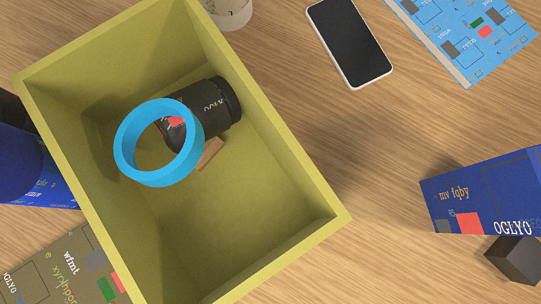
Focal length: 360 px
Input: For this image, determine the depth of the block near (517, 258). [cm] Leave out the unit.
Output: 42.9
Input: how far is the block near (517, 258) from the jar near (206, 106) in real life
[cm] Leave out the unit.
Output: 41.8
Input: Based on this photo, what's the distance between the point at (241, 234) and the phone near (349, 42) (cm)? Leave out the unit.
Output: 32.0
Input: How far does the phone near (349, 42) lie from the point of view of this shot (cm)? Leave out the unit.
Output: 53.1
